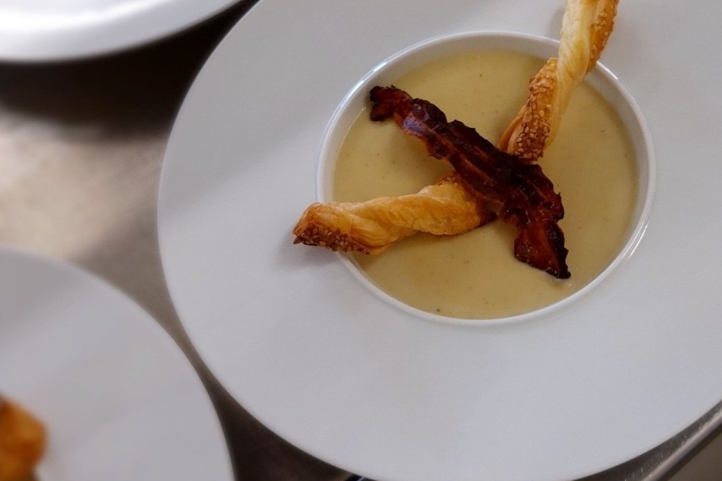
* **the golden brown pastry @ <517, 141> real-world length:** 14 centimetres
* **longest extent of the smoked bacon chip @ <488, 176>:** 10 centimetres
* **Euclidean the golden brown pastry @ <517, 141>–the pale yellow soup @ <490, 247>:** 4 centimetres
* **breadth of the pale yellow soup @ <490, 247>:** 12 centimetres
